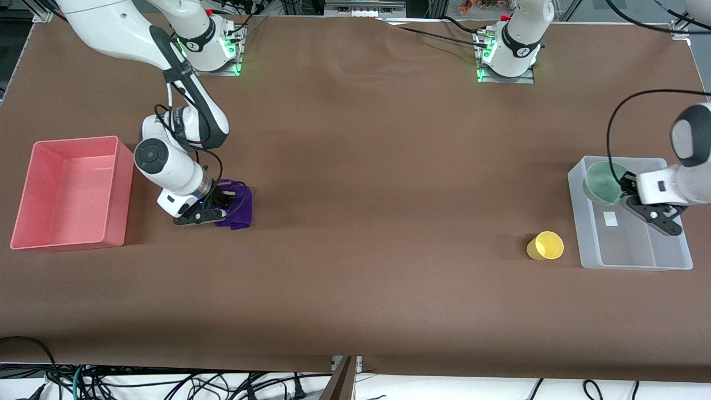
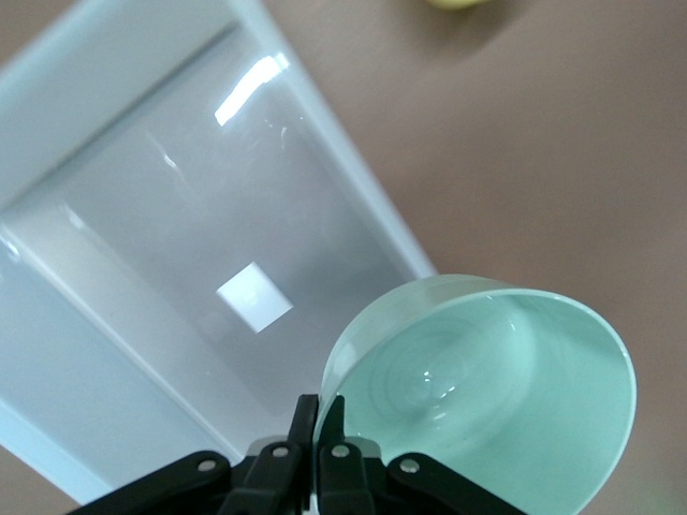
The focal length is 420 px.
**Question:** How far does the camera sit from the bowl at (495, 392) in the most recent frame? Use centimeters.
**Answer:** ~20 centimeters

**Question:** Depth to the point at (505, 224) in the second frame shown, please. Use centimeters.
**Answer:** ~31 centimeters

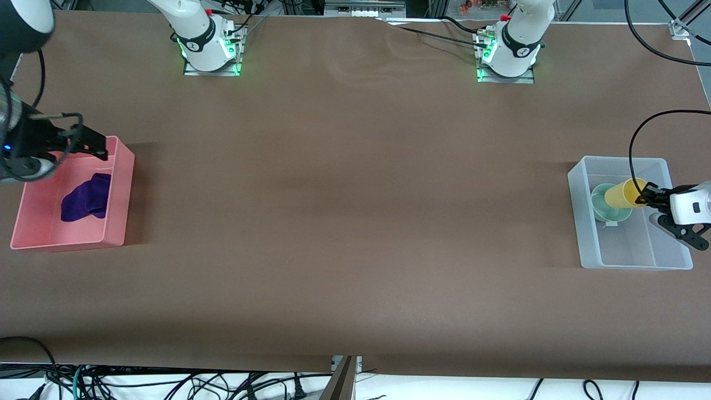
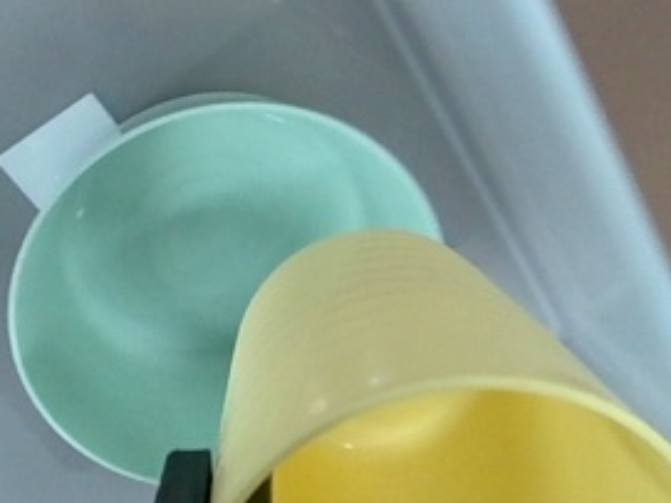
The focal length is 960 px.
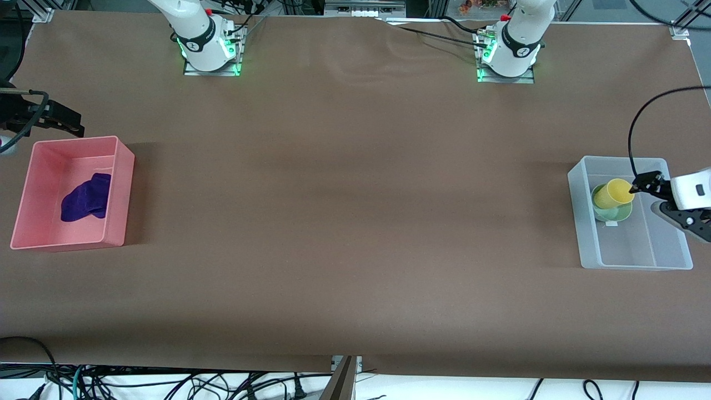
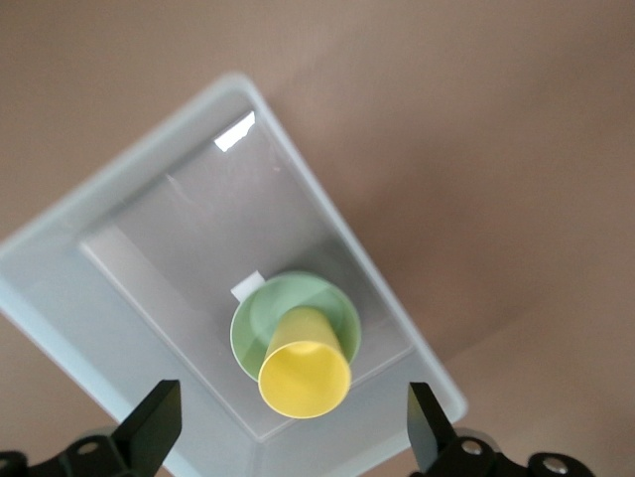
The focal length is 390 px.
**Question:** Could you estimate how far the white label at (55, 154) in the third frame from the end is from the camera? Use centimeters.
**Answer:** ~28 centimeters

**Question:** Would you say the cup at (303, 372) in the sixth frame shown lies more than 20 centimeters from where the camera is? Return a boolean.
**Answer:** true

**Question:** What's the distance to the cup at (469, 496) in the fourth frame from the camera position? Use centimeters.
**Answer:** ~22 centimeters

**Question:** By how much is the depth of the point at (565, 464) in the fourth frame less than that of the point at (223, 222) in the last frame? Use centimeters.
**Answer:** 18 centimeters

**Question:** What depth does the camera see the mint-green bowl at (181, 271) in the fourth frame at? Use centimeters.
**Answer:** ~31 centimeters

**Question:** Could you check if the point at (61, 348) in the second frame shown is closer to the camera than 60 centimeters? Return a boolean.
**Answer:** true

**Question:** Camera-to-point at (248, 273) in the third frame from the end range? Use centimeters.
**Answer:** ~31 centimeters

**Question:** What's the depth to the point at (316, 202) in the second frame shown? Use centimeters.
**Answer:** ~30 centimeters

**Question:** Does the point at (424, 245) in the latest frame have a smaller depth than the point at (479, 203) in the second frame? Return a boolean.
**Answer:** false

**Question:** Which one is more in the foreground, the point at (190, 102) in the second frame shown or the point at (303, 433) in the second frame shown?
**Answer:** the point at (303, 433) in the second frame shown

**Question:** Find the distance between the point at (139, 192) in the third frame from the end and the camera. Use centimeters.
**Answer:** ~29 centimeters

